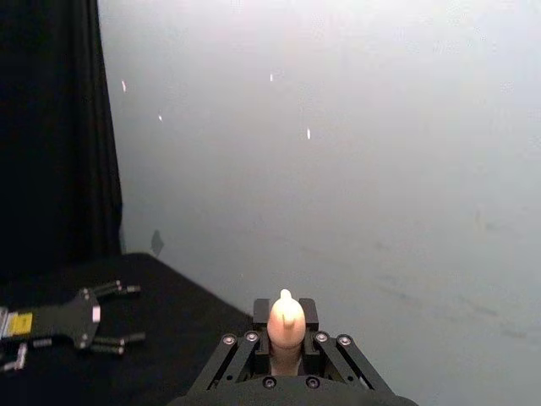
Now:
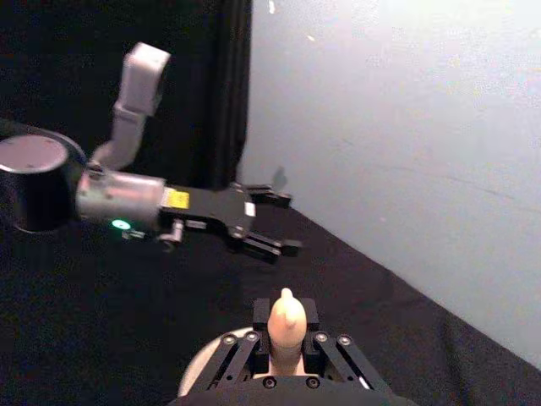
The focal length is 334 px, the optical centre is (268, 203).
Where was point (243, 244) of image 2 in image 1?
[89, 351]
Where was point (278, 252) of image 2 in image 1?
[122, 350]
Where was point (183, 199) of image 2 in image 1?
[27, 321]
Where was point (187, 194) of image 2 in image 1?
[31, 316]
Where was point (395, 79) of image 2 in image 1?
[227, 158]
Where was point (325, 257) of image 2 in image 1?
[196, 318]
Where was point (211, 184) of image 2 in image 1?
[93, 253]
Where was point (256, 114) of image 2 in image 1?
[127, 181]
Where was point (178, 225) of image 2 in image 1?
[23, 350]
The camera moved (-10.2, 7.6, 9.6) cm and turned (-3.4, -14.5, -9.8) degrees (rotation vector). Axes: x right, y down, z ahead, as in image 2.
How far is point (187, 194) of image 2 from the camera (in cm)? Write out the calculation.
Same point in image 1: (31, 316)
Lens distortion: small
With the camera's turn undone = (31, 316) rotated by (3.4, 14.5, 9.8) degrees = (131, 252)
Parallax in y = 252 - 194 = 58 px
Pixels from centre = 252 - 203 = 49 px
Depth = (focal length × move down - pixels from centre × move ahead) / parallax = (334 × 7.6 - 49 × 9.6) / 58 = (2538.4 - 470.4) / 58 = 2068 / 58 = 35.7 cm
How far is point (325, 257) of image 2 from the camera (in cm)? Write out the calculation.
Same point in image 1: (196, 318)
Lens distortion: small
With the camera's turn undone = (196, 318) rotated by (3.4, 14.5, 9.8) degrees = (266, 287)
Parallax in x = 266 - 325 = -59 px
Pixels from centre = 266 - 268 = -2 px
Depth = (focal length × move right - pixels from centre × move ahead) / parallax = (334 × (-10.2) - (-2) × 9.6) / (-59) = (-3406.8 - (-19.2)) / (-59) = -3387.6 / (-59) = 57.4 cm
